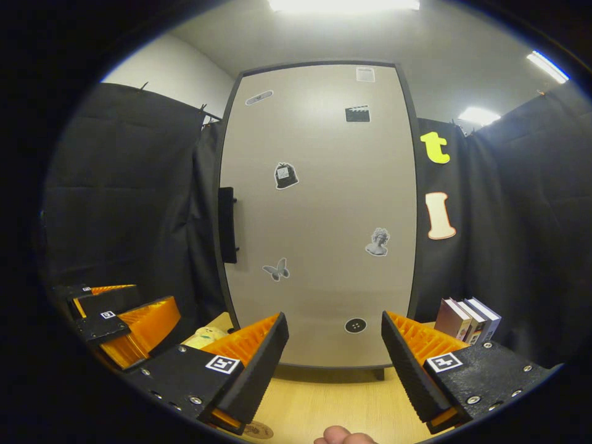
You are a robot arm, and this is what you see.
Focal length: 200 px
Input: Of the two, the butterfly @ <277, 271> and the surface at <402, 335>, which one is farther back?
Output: the butterfly @ <277, 271>
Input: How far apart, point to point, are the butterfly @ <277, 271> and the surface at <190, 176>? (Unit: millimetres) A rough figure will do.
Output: 1060 millimeters
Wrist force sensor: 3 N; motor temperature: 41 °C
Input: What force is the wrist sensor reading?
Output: 3 N
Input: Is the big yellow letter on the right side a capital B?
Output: No, it is a lowercase t.
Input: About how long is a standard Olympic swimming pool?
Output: 50 metres
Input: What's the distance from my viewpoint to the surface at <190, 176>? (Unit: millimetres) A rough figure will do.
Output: 1082 millimeters
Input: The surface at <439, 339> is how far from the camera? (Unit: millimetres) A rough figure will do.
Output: 73 millimeters
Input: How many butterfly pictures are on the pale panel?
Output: There is one butterfly picture on the panel.
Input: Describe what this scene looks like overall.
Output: A tall pale panel with a dark frame stands in the middle, decorated with several grey and black stickers. Dark curtains hang on both sides, and some books stand at the lower right. Black and orange gripper fingers reach in from the bottom over a light wood surface.
